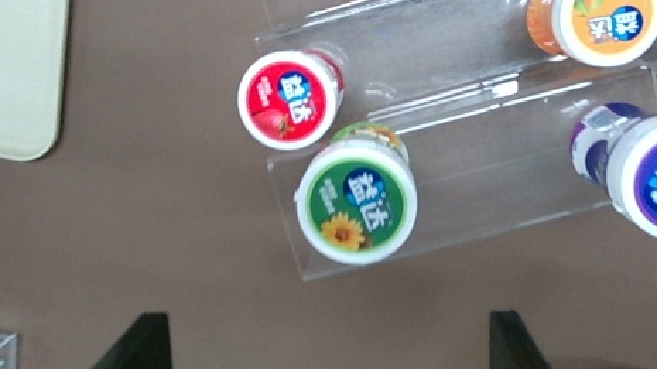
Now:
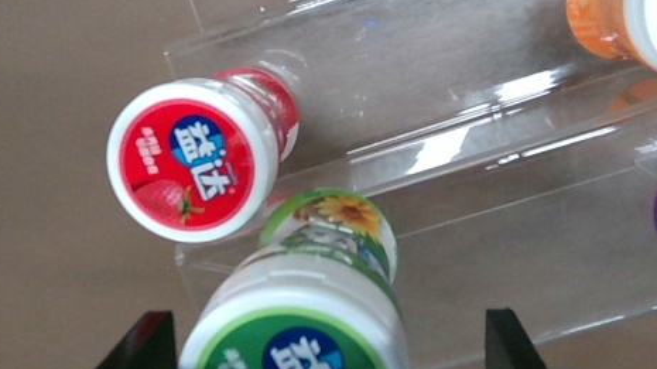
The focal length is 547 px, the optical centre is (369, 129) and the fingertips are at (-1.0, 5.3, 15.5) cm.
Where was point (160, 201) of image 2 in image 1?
[268, 123]
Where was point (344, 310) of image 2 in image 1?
[386, 161]
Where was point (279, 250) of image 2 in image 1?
[347, 138]
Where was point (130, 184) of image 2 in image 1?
[251, 112]
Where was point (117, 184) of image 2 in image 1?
[243, 112]
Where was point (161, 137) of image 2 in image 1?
[273, 83]
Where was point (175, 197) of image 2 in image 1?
[278, 120]
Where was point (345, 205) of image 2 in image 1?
[380, 131]
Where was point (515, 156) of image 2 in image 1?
[485, 109]
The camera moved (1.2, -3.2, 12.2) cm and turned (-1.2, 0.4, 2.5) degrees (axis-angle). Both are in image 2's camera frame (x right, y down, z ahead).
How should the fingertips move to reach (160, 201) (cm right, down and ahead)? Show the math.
Same point in image 1: (268, 123)
Lens distortion: small
Corrected for the turn = (268, 123) rotated by (1.2, -0.4, -2.5) degrees = (264, 116)
Parallax in x = 264 - 160 = 104 px
Pixels from centre = 264 - 369 = -105 px
Depth = (focal length * move right - pixels from centre * move ahead) / parallax = (547 * 1.2 - (-105) * 12.2) / 104 = (656.4 - (-1281)) / 104 = 1937.4 / 104 = 18.6 cm
Right of the camera = (x - centre x) * depth / focal length = (160 - 369) * 18.6 / 547 = -7.1 cm
Down from the camera = (y - centre y) * depth / focal length = (201 - 129) * 18.6 / 547 = 2.4 cm
From the fingertips = (right, down, depth) - fingertips = (-7.1, 2.4, 18.6) - (-1.0, 5.3, 15.5) = (-6.1, -2.9, 3.1) cm
Between the fingers? no
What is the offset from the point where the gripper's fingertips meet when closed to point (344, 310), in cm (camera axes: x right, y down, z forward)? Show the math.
Same point in image 1: (386, 161)
Lens distortion: small
Corrected for the turn = (386, 161) rotated by (1.2, -0.4, -2.5) degrees = (383, 149)
Parallax in y = 149 - 310 = -161 px
Pixels from centre = 149 - 129 = 20 px
Depth = (focal length * move down - pixels from centre * move ahead) / parallax = (547 * (-3.2) - 20 * 12.2) / (-161) = (-1750.4 - 244) / (-161) = -1994.4 / (-161) = 12.4 cm
Right of the camera = (x - centre x) * depth / focal length = (344 - 369) * 12.4 / 547 = -0.6 cm
Down from the camera = (y - centre y) * depth / focal length = (310 - 129) * 12.4 / 547 = 4.1 cm
From the fingertips = (right, down, depth) - fingertips = (-0.6, 4.1, 12.4) - (-1.0, 5.3, 15.5) = (0.4, -1.2, -3.1) cm
Between the fingers? maybe
